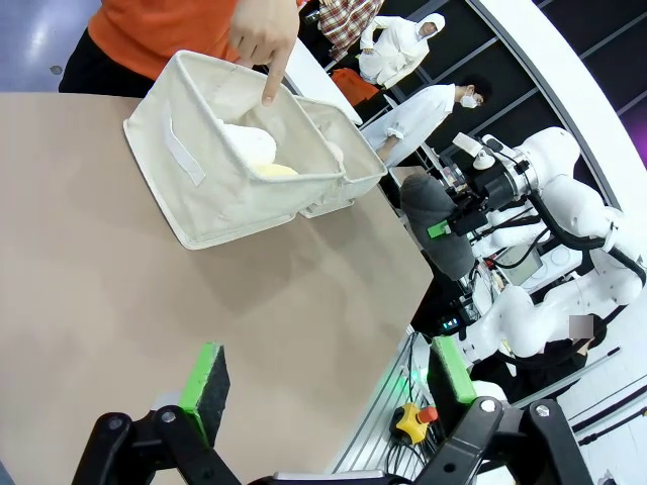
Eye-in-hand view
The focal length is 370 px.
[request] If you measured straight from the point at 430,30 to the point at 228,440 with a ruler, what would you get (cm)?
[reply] 330 centimeters
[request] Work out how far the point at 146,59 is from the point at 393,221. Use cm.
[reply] 84 centimeters
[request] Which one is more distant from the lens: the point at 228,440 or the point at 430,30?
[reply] the point at 430,30
